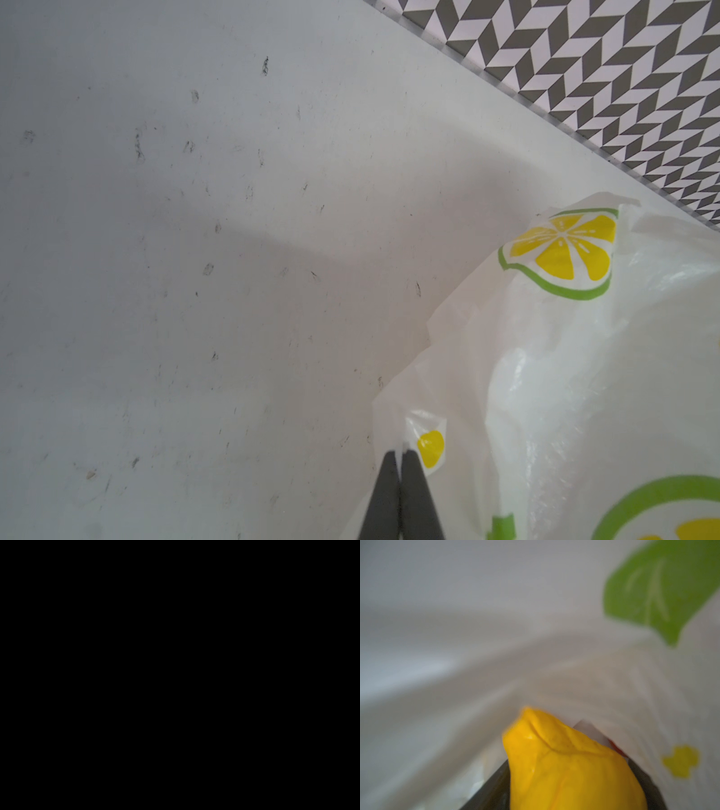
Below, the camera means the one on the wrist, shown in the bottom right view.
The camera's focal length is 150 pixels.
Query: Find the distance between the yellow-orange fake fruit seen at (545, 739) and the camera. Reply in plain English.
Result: The distance from the camera to the yellow-orange fake fruit seen at (545, 739) comes out to 2.7 inches.
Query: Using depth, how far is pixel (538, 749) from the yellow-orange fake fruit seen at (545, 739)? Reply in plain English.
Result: Pixel (538, 749) and the yellow-orange fake fruit seen at (545, 739) are 0.2 inches apart.
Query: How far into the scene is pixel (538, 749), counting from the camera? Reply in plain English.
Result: Along the camera's viewing axis, pixel (538, 749) is 2.7 inches out.
